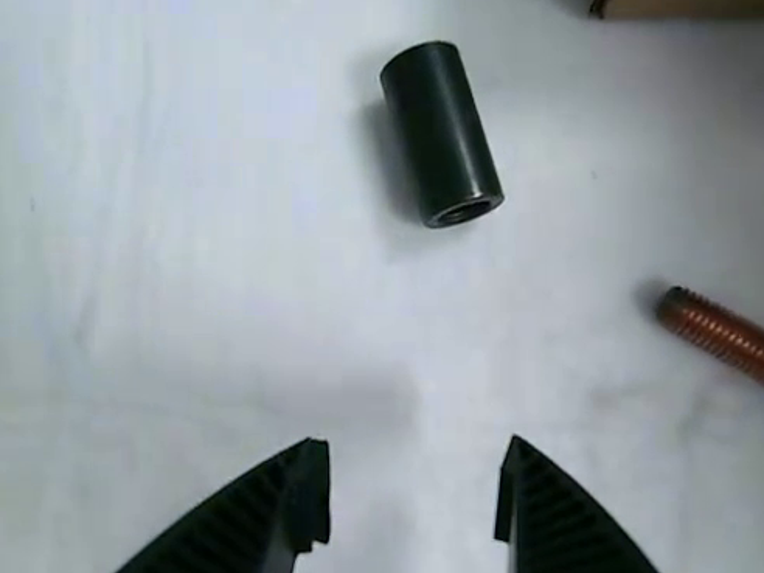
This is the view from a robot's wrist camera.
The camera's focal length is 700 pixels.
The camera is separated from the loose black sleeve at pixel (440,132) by 152 mm.
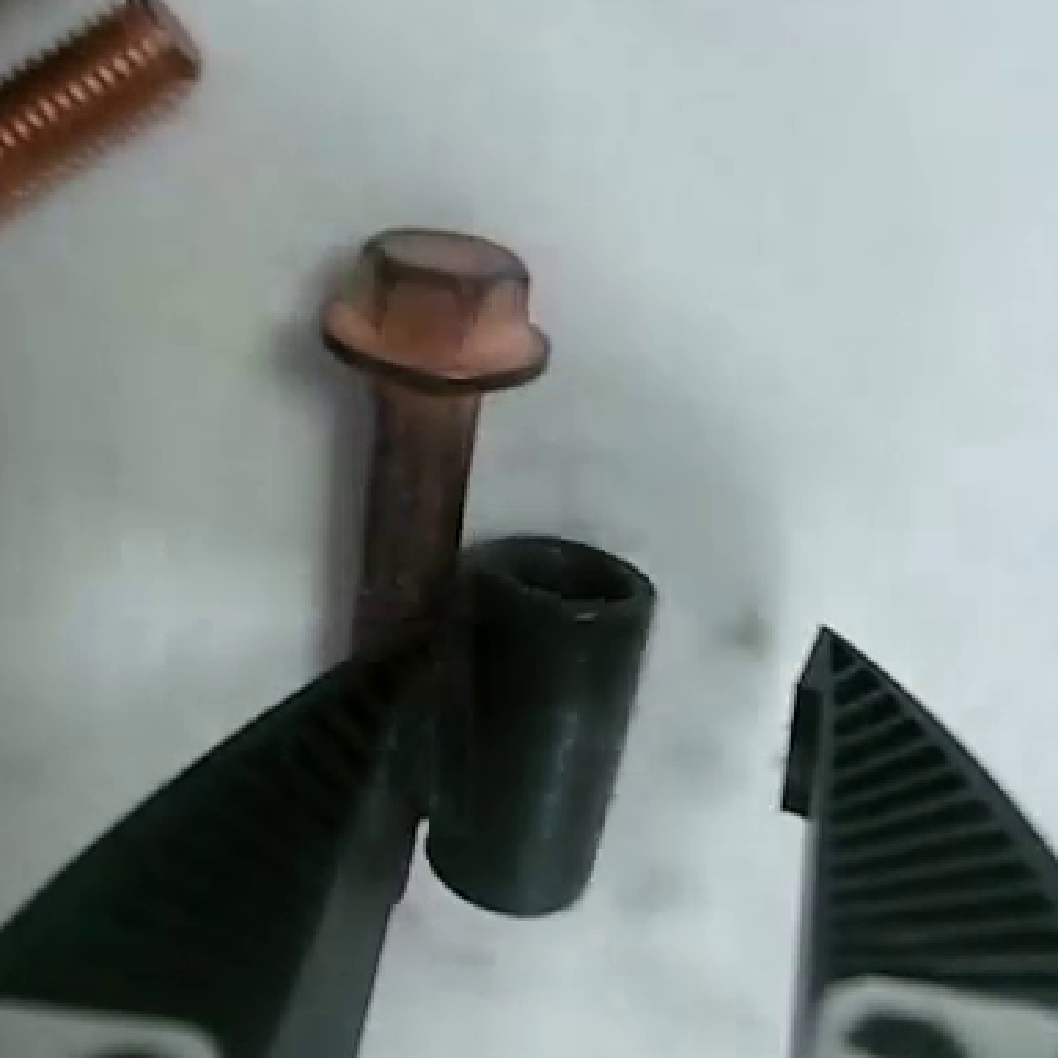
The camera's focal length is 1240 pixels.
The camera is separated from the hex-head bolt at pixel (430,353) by 121 mm.
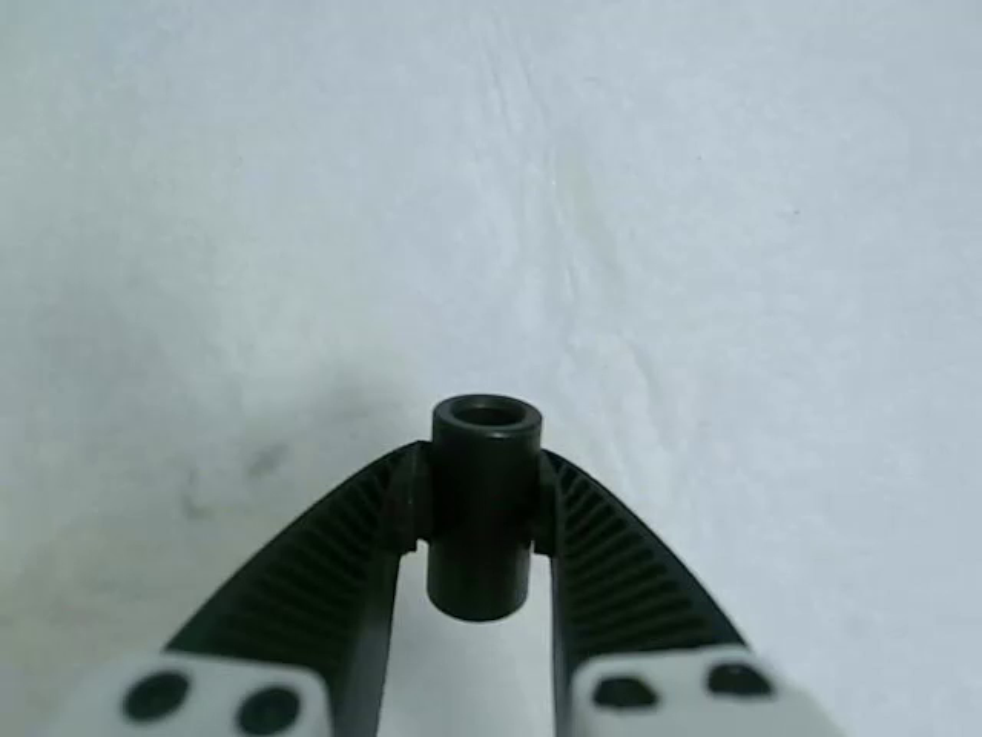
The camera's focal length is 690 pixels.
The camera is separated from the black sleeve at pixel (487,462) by 123 mm.
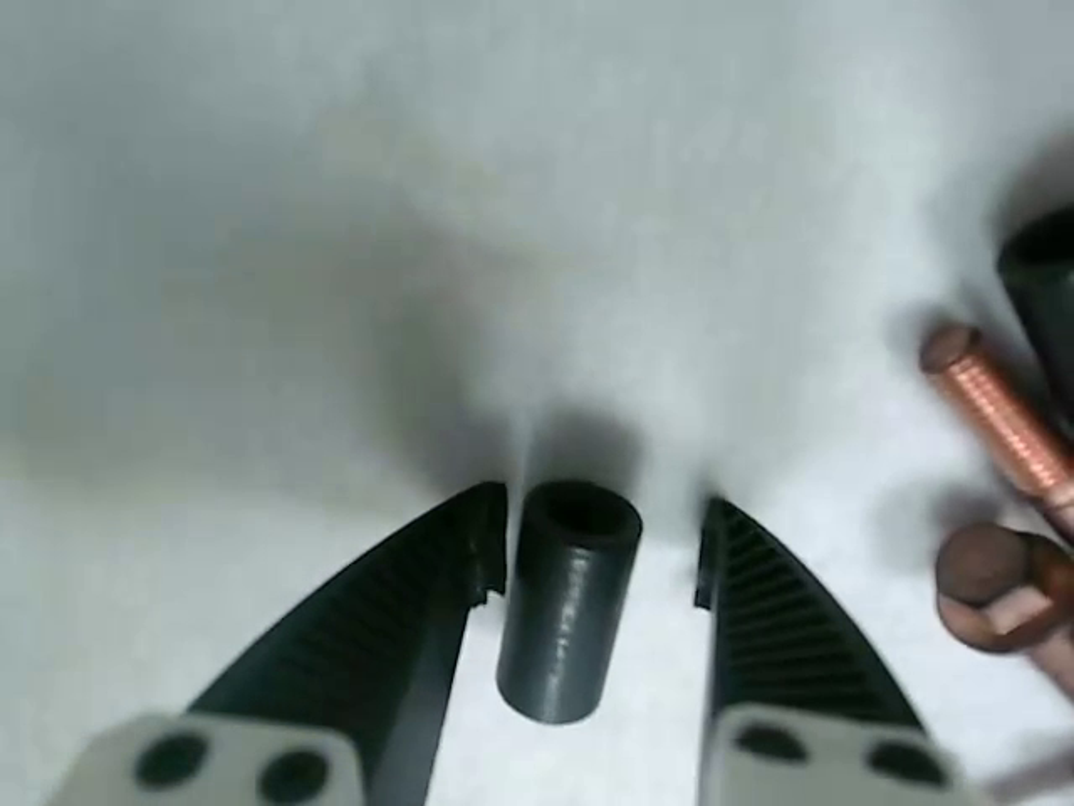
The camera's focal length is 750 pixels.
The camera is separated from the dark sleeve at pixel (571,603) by 122 mm.
